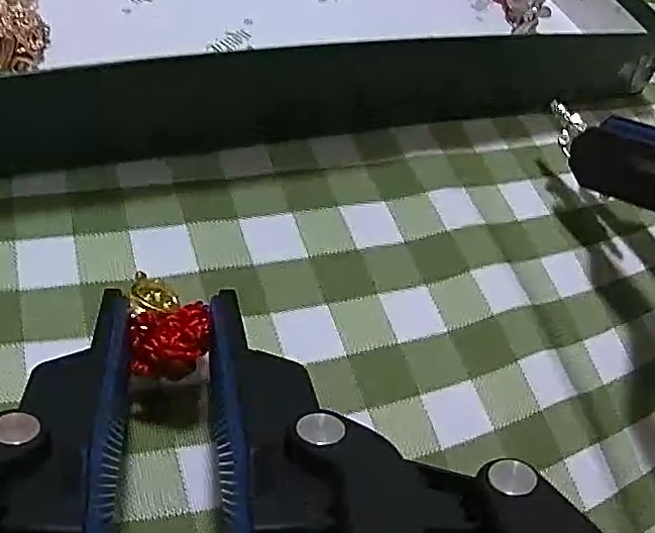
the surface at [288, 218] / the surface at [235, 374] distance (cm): 7.7
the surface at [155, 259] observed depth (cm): 14.8
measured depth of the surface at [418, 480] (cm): 7.6
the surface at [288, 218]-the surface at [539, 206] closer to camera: surface at [288, 218]
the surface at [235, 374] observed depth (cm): 9.5
